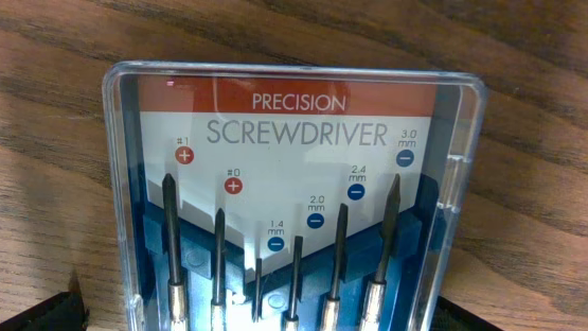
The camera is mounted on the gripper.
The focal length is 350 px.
To grasp the screwdriver seen at (374, 296), the jaws have to slide right.
In the wrist view, the vertical jog that puts the tool tip in line with the screwdriver seen at (374, 296) is 1.0 cm up.
From the lens, the screwdriver seen at (374, 296) is about 8.8 cm away.
